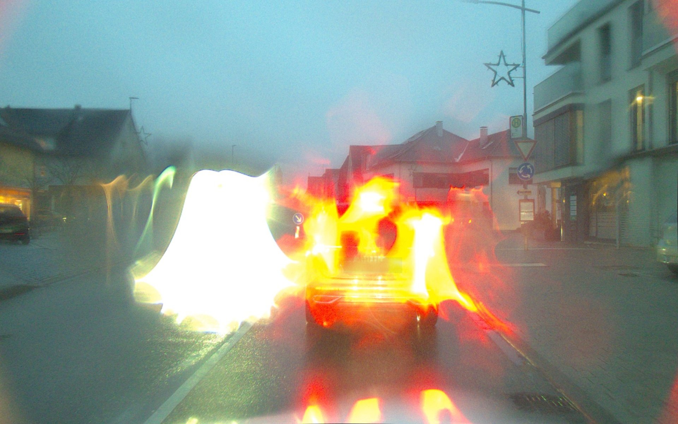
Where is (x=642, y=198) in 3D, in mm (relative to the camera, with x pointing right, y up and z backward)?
(11114, 373, -21236)

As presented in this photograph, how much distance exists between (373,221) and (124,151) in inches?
2519

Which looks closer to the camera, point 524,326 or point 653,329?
point 653,329

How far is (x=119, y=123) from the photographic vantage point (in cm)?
6475

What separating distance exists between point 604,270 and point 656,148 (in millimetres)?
5885

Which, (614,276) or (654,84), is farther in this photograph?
(654,84)

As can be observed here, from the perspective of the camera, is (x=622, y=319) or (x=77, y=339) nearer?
(x=77, y=339)

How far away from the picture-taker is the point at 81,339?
667 centimetres

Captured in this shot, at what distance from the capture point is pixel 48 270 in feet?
41.5

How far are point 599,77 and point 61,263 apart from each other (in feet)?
72.3

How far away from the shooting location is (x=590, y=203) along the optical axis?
85.2 ft

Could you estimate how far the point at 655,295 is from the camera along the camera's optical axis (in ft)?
30.2

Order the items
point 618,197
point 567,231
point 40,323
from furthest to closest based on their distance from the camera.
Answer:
point 567,231
point 618,197
point 40,323

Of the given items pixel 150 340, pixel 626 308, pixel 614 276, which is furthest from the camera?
pixel 614 276

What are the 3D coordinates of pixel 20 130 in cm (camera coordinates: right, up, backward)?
(-2724, 626, -4788)

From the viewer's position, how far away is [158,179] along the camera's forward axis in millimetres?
79575

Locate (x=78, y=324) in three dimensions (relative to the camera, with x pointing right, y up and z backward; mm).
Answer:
(-3470, -1434, -7432)

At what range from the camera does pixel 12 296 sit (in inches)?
371

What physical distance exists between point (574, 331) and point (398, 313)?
2309mm

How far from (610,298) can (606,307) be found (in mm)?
788

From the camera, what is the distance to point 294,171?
73.3ft

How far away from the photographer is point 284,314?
27.6 feet

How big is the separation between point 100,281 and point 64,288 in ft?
4.38
